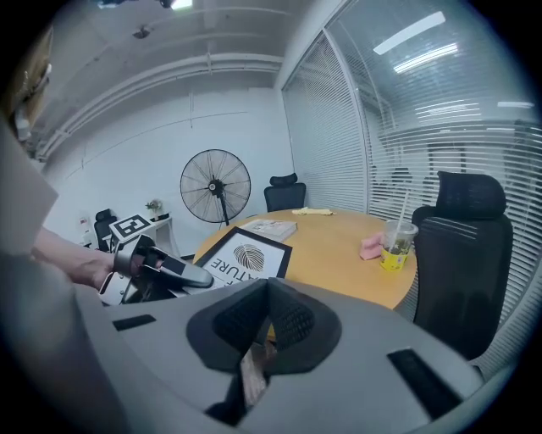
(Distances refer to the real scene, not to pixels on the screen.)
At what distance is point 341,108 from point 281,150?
1.089 m

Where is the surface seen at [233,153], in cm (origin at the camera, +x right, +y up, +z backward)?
(-52.4, 88.4, -170.0)

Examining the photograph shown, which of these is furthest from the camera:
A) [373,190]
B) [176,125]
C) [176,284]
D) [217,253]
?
[176,125]

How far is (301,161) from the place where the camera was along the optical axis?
4.972ft

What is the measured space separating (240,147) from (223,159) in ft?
1.922

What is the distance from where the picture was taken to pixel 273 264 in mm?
246

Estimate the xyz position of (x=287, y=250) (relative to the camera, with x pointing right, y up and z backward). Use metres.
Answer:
(0.040, -0.082, -0.283)

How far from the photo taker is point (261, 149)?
1.740 metres

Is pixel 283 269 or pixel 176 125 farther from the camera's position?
pixel 176 125

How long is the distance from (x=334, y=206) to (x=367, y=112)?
80.9 centimetres

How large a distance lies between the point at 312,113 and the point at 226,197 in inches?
51.18

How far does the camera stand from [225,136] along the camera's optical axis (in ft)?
5.384

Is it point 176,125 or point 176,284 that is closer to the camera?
point 176,284

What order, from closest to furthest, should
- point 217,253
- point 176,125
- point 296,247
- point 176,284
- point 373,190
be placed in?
point 176,284 < point 217,253 < point 296,247 < point 373,190 < point 176,125

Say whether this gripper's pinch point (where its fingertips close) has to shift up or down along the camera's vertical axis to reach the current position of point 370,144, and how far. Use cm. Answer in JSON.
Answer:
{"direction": "up", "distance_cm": 52.2}

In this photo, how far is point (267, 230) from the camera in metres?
0.591

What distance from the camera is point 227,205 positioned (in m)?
1.413

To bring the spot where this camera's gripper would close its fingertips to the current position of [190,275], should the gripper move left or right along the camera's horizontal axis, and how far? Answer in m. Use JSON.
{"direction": "left", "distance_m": 0.111}

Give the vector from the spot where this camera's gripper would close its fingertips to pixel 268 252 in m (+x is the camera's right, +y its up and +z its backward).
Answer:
(0.003, -0.028, -0.161)

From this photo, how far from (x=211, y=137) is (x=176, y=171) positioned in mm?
712

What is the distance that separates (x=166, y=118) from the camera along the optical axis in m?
1.374

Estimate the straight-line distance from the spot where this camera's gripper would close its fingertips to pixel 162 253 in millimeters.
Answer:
169

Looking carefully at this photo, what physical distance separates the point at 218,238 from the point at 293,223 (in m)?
0.408

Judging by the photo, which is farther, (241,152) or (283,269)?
(241,152)

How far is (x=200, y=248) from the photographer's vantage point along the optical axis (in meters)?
0.561

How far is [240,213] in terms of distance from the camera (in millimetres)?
1824

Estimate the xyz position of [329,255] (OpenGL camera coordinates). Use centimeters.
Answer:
(19.9, -13.8, -39.7)
